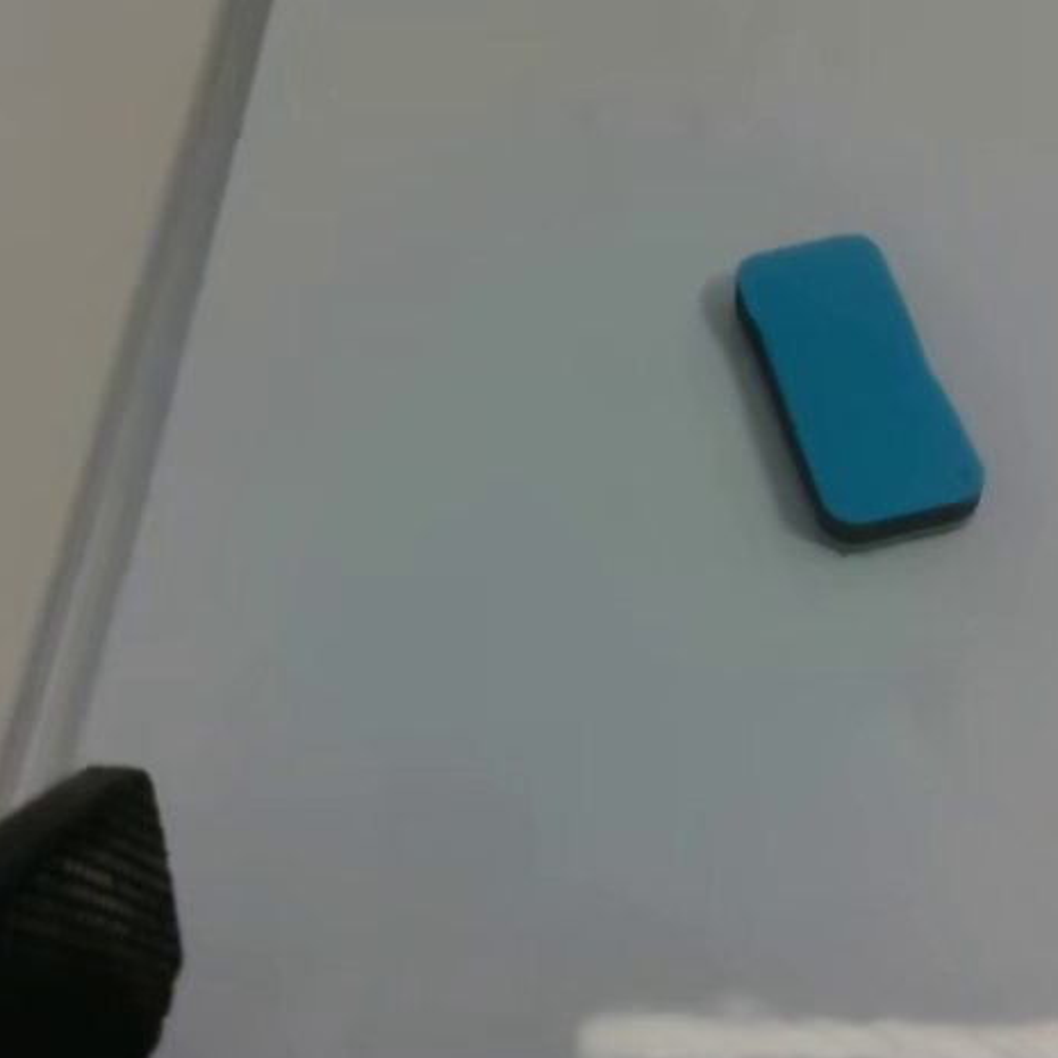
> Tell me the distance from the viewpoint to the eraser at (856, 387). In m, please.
0.425
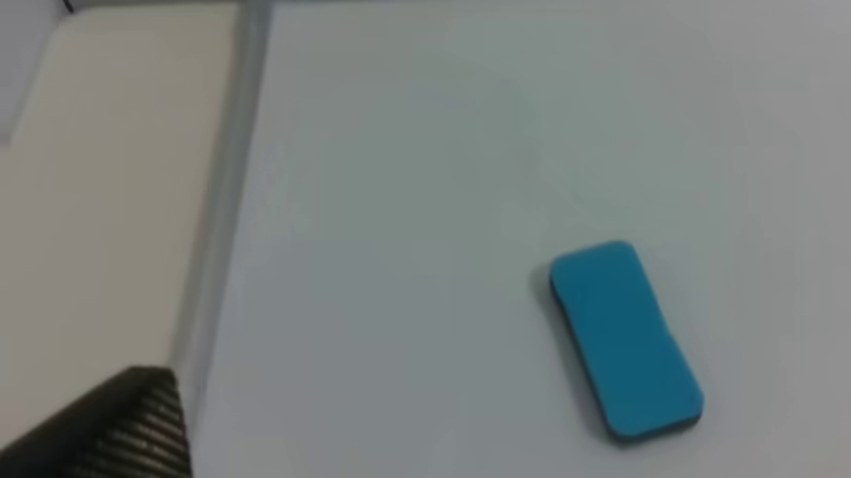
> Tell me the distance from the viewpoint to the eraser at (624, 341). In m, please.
0.487
